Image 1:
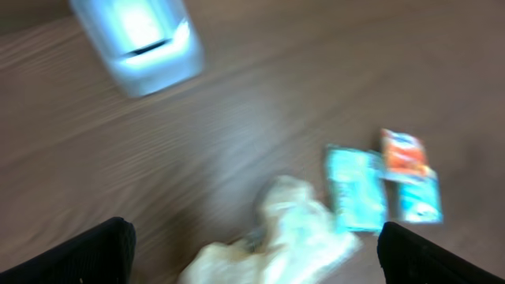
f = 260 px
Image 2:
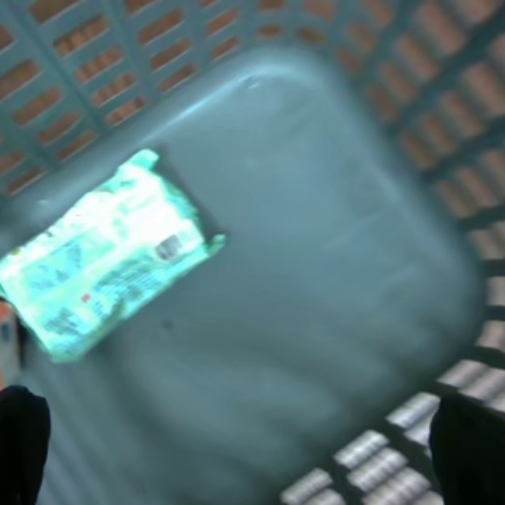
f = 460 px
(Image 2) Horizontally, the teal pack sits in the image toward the left.
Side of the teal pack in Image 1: right.
